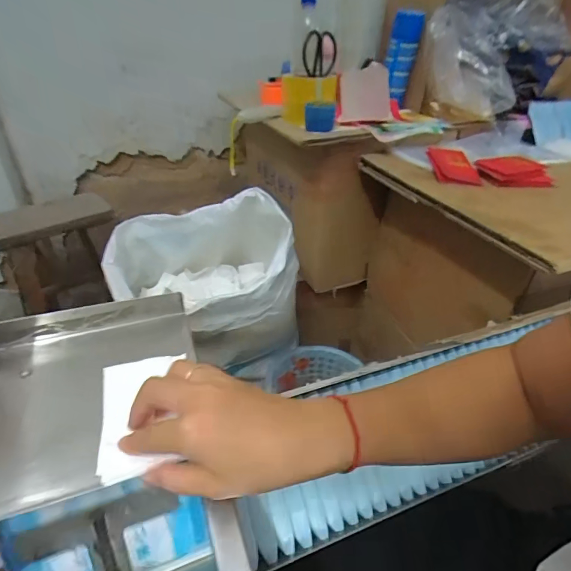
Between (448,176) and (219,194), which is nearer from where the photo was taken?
(448,176)

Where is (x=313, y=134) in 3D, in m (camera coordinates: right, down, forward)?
(0.056, -0.297, 0.751)

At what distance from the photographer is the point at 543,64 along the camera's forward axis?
91.4 cm

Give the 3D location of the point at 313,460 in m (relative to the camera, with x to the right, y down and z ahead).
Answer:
(0.018, 0.111, 0.243)

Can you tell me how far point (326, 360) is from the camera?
1.055 metres

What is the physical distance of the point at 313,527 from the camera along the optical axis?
34.2 centimetres

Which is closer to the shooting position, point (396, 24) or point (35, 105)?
point (396, 24)

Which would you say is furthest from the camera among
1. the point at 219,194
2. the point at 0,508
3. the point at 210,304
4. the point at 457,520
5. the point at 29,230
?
the point at 219,194

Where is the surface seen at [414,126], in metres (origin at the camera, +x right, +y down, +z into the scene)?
(0.275, -0.338, 0.813)

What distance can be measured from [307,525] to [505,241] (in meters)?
0.455

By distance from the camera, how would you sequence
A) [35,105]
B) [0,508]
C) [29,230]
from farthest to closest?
[35,105] > [29,230] > [0,508]

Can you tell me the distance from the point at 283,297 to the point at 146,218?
36.9cm

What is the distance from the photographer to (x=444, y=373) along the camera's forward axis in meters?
0.309

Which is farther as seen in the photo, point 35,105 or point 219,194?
point 219,194

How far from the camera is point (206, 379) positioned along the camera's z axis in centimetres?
26.8

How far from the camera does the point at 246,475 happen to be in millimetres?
234

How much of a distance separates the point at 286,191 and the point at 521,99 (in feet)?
1.937

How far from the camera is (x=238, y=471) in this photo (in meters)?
0.233

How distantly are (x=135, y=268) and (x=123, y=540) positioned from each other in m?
0.693

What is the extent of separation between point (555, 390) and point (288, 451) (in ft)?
0.683

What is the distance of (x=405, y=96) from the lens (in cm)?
90.4

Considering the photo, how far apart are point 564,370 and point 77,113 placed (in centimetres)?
138.4

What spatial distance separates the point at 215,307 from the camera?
0.670m
